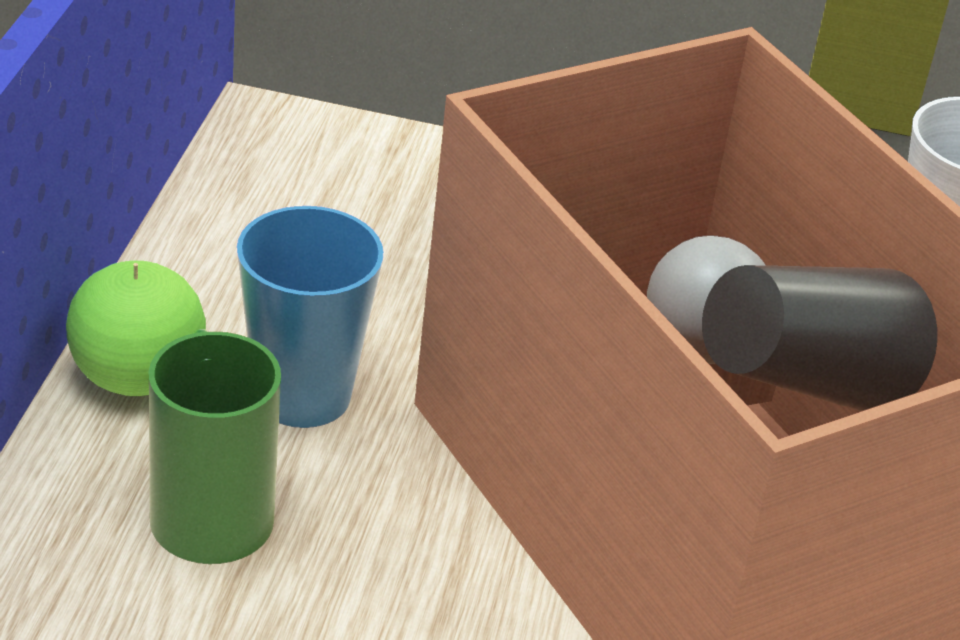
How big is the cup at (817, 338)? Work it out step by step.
Real size: about 12.1 cm
Opposite edges: (703, 336), (936, 341)
Apparent size = sqrt((936 - 703)^2 + (341 - 336)^2) = 233 px
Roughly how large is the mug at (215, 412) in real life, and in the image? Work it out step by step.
Real size: about 12.6 cm
Opposite edges: (215, 331), (215, 563)
Apparent size = 563 - 331 = 232 px
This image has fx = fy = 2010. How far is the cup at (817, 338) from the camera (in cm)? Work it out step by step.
Depth = focal length * real size / apparent size = 2010 * 12.1 / 233 = 104.4 cm
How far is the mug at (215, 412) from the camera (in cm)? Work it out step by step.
Depth = focal length * real size / apparent size = 2010 * 12.6 / 232 = 109.2 cm
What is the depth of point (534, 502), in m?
1.096
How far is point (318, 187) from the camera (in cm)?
136.8
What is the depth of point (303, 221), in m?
1.167
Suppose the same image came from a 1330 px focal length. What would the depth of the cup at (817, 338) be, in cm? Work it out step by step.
Depth = focal length * real size / apparent size = 1330 * 12.1 / 233 = 69.1 cm
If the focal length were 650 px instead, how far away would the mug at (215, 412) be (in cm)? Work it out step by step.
Depth = focal length * real size / apparent size = 650 * 12.6 / 232 = 35.3 cm
